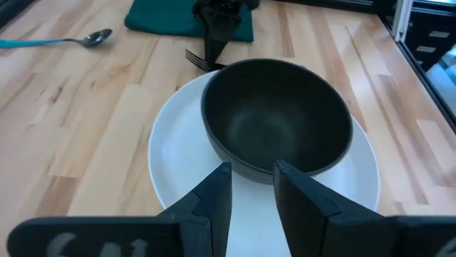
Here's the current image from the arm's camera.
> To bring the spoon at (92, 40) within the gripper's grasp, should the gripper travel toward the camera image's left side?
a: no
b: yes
b
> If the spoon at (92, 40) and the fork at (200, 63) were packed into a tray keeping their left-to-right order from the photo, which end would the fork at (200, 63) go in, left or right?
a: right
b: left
a
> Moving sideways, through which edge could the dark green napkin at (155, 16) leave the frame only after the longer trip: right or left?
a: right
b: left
a
